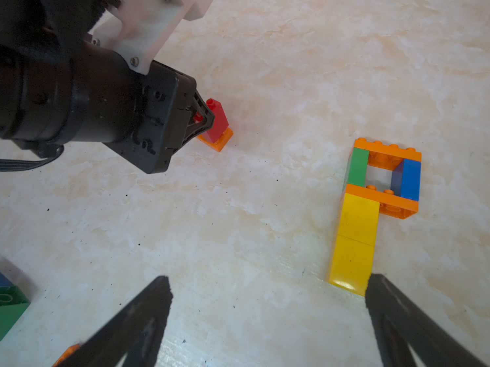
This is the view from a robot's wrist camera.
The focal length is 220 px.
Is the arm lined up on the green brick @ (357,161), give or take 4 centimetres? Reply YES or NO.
NO
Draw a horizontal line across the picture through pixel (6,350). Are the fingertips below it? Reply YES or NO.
NO
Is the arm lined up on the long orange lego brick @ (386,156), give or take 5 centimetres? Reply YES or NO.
NO
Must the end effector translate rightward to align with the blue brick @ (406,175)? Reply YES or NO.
YES
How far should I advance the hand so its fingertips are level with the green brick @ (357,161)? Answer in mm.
143 millimetres
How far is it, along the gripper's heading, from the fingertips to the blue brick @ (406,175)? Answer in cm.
12.5 centimetres
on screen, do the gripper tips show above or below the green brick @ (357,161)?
below
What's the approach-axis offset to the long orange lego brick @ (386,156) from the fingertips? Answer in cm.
14.7 centimetres
